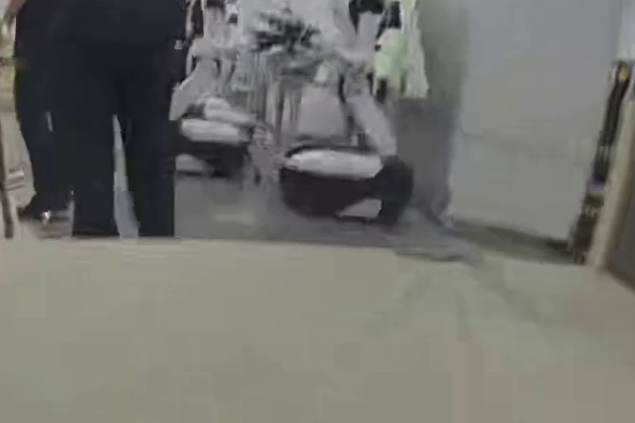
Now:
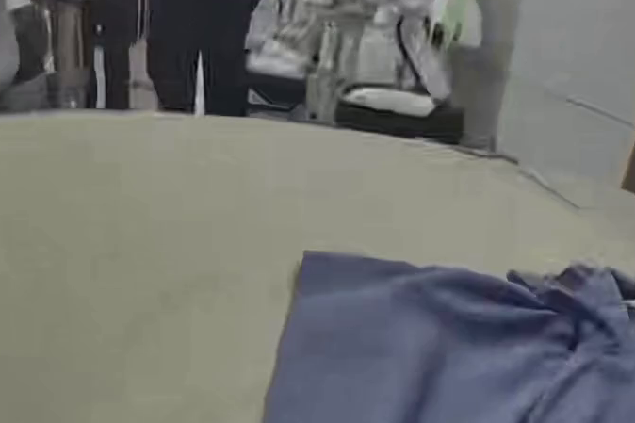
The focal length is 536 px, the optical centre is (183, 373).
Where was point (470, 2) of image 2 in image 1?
[415, 51]
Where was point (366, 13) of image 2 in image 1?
[308, 70]
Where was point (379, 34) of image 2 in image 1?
[320, 93]
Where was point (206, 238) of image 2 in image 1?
out of view
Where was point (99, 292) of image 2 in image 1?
out of view
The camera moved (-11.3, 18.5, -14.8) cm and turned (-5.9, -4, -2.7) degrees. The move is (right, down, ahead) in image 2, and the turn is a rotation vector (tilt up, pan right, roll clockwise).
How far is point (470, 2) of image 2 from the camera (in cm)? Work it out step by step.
Same point in image 1: (415, 51)
Lens distortion: too large to triangulate
Depth by eye ≈ 257.0 cm
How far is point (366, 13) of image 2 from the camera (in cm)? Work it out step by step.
Same point in image 1: (308, 70)
Lens distortion: too large to triangulate
Depth by eye ≈ 269.9 cm
